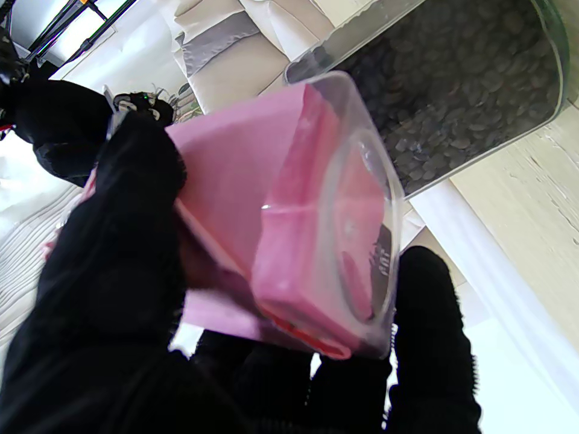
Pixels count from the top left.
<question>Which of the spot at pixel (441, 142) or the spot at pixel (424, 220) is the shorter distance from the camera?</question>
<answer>spot at pixel (441, 142)</answer>
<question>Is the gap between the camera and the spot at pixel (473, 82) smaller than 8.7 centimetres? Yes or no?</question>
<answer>no</answer>
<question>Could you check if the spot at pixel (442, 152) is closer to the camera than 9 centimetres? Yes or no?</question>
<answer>no</answer>
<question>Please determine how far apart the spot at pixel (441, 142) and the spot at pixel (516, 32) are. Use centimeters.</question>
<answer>5.5</answer>
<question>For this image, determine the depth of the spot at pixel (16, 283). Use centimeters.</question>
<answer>82.0</answer>
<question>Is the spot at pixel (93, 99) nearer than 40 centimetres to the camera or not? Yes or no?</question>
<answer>yes</answer>
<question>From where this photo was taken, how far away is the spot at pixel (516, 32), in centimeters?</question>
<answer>15.9</answer>
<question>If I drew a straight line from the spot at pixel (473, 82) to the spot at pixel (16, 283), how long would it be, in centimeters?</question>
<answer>108.0</answer>
